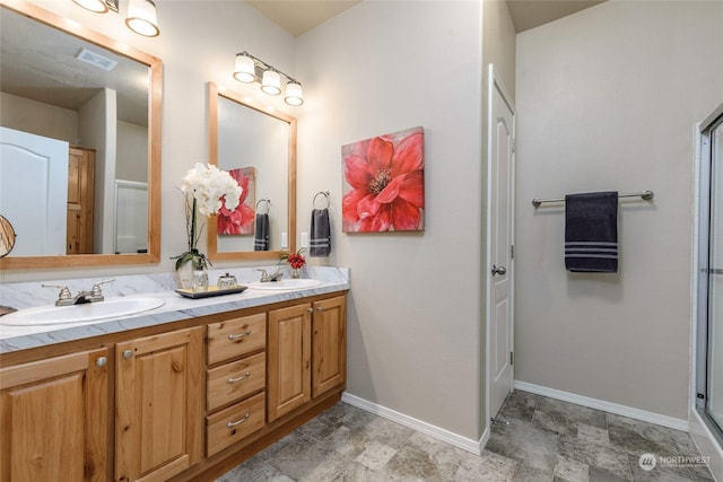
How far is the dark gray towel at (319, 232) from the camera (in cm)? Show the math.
Edge pixels: (320, 208), (320, 257)
True size ≈ 34.8 cm
Size in the image = 257 − 208 = 49 px
Focal length ≈ 320 px
Depth = focal length × true size ÷ size in the image = 320 × 34.8 ÷ 49 = 227.3 cm
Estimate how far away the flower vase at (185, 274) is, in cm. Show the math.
Edge pixels: (187, 261), (186, 289)
True size ≈ 15.0 cm
Size in the image = √((187 − 186)² + (289 − 261)²) = 28 px
Depth = focal length × true size ÷ size in the image = 320 × 15.0 ÷ 28 = 171.4 cm
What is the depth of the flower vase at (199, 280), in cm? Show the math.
Edge pixels: (199, 264), (199, 292)
True size ≈ 14.6 cm
Size in the image = 292 − 264 = 28 px
Depth = focal length × true size ÷ size in the image = 320 × 14.6 ÷ 28 = 166.9 cm
